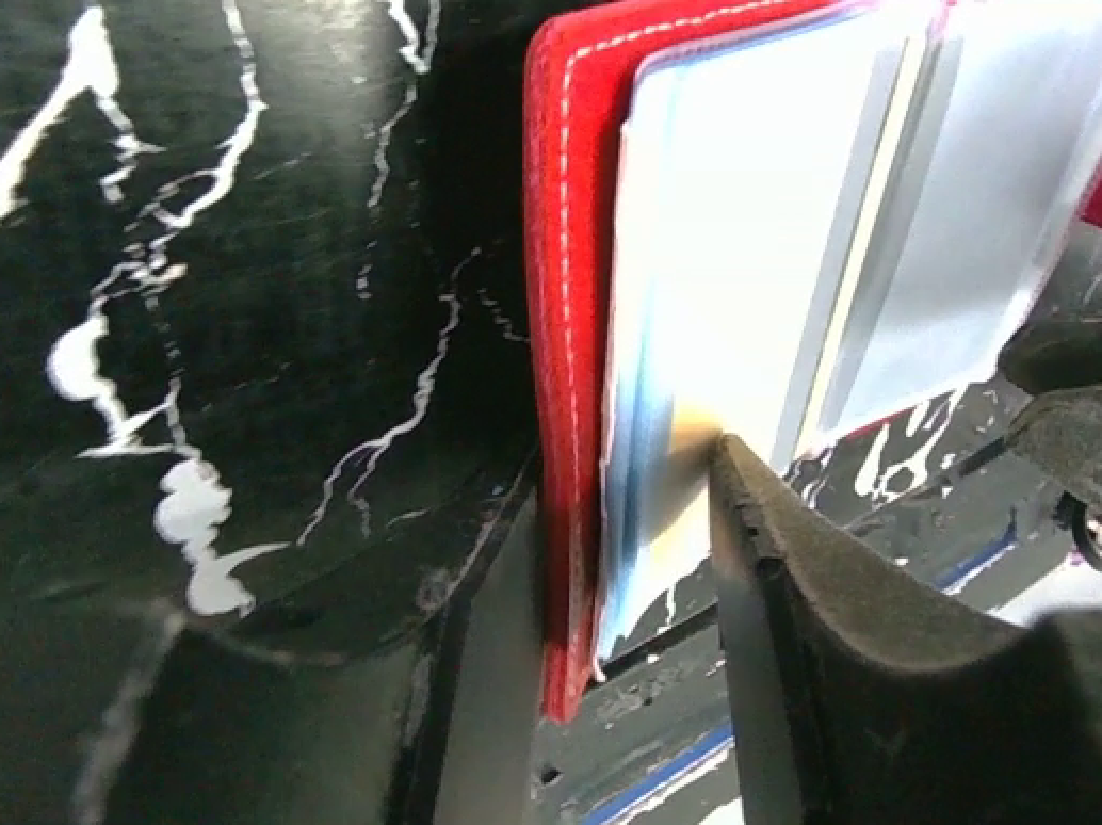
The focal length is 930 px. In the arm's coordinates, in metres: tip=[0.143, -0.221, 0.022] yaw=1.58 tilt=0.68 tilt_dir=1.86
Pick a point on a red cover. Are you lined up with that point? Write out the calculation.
Red cover: at (593, 45)
Where the gripper would land if it went straight down: (627, 442)
Error right in the image ≈ -0.007 m
Error up in the image ≈ 0.071 m
Image right, in the arm's axes = (cos(yaw), sin(yaw)) = (cos(1.58), sin(1.58)) = (-0.009, 1.000)
Image up, in the arm's axes = (-sin(yaw), cos(yaw)) = (-1.000, -0.009)
Move = error right × image right + error up × image up = -0.007 × (-0.009, 1.000) + 0.071 × (-1.000, -0.009) = (-0.071, -0.008) m
New position = tip + move = (0.143, -0.221) + (-0.071, -0.008) = (0.072, -0.229) m
Length of the move = √((-0.071)² + (-0.008)²) = 0.071 m
Lined up (within 0.02 m)? 0.071 ≥ 0.02, so no
